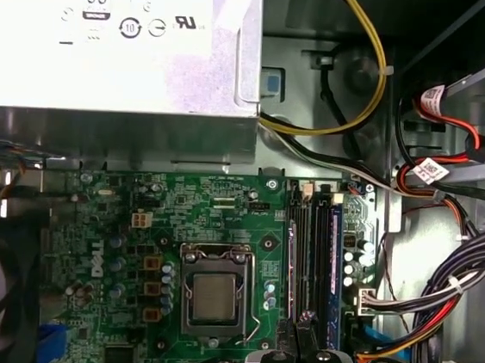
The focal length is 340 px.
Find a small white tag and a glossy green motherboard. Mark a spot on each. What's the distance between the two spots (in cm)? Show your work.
Small white tag: at (425, 171), depth ≈ 18.8 cm
Glossy green motherboard: at (129, 212), depth ≈ 24.3 cm
Gap across the image ≈ 18.9 cm
Depth gap = 24.3 - 18.8 = 5.5 cm
Straight-line distance = √(gap across the image² + depth gap²) = √(18.9² + 5.5²) = 19.7 cm
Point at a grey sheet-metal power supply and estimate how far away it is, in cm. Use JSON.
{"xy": [129, 75], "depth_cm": 10.5}
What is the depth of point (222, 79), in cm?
10.8
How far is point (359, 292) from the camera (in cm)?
23.2
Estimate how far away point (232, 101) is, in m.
0.108
